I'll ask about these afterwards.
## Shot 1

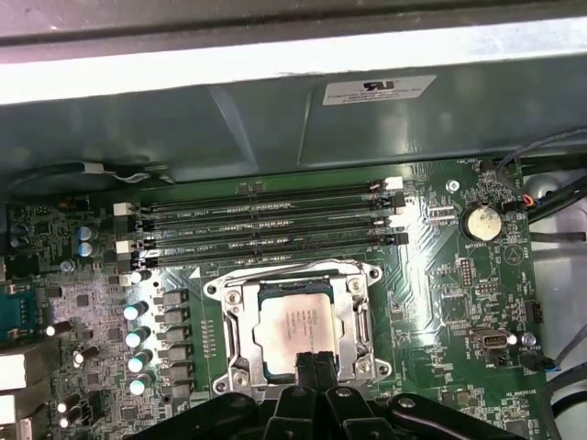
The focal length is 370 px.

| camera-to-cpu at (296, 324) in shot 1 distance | 205 mm. |
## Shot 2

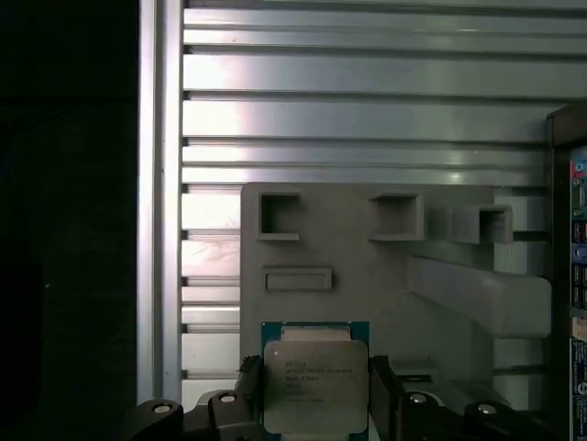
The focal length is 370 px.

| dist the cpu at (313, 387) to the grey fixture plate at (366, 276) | 171 mm. |
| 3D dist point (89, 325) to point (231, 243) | 1031 mm. |
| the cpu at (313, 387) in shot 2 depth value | 147 mm. |
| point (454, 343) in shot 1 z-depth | 214 mm. |
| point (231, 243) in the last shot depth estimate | 310 mm. |
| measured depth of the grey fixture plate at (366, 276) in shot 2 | 308 mm. |
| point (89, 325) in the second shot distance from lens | 1113 mm. |
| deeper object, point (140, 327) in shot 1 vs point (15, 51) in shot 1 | Point (140, 327) in shot 1. |
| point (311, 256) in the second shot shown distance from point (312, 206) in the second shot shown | 42 mm. |
